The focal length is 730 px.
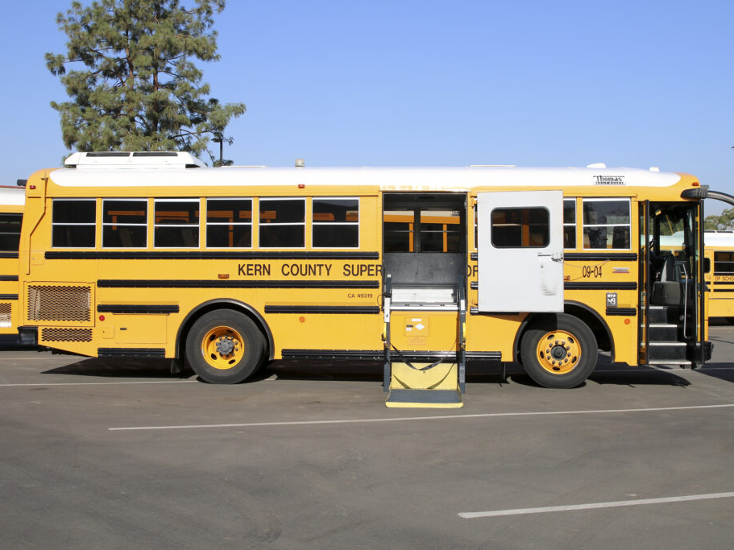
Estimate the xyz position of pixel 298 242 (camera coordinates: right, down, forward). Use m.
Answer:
(-0.95, -0.45, 10.21)

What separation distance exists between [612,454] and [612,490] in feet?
3.55

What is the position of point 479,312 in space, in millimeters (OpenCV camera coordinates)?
(1527, 502, 9916)

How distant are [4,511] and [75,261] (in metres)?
6.09

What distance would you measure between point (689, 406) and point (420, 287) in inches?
165

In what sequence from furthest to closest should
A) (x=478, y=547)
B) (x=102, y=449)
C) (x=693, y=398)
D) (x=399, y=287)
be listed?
(x=399, y=287)
(x=693, y=398)
(x=102, y=449)
(x=478, y=547)

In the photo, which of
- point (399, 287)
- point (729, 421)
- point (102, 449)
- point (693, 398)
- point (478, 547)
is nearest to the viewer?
point (478, 547)

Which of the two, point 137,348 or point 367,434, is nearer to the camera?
point 367,434

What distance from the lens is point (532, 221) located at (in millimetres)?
9726

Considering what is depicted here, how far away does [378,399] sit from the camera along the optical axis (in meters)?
9.20

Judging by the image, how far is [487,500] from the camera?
521 cm

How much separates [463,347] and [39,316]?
19.6ft

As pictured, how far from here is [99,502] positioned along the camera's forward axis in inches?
201

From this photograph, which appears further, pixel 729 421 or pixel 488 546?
pixel 729 421

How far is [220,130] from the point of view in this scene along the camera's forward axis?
75.9ft

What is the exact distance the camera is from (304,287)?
1017 centimetres

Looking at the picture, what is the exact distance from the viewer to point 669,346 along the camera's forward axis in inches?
388

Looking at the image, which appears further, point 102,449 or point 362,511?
point 102,449

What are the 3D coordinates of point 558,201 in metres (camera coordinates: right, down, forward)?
(2.53, -0.97, 9.64)

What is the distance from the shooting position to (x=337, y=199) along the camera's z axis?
33.3ft

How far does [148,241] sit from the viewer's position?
1041 centimetres

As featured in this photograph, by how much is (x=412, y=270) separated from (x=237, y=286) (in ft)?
9.70

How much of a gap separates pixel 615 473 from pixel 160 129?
1951 cm
